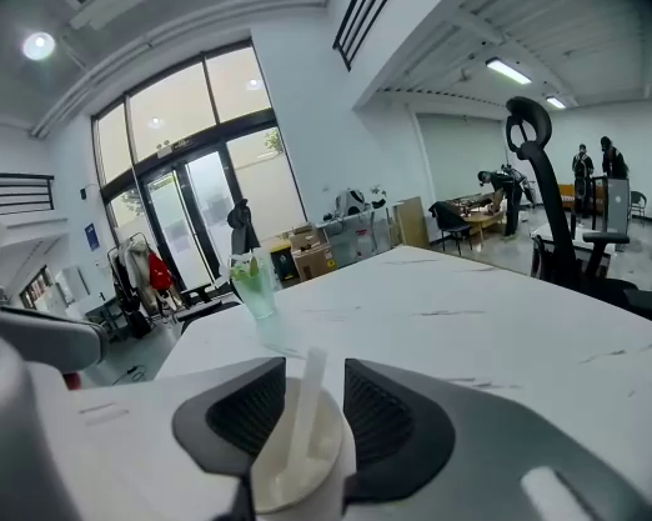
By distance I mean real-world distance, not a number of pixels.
Prompt: Let me check the distance from the spot at pixel (169,120) to the spot at pixel (270,213).
Response: 8.1 feet.

Prompt: Give the depth of the spot at pixel (380,174) relative to the camera.
Response: 9.2 feet.

Prompt: is the spot at pixel (207,239) closer than 20 feet to the camera
True or false?
Response: True.

Prompt: What's the depth to the spot at pixel (394,106)?
Response: 8.4 feet.

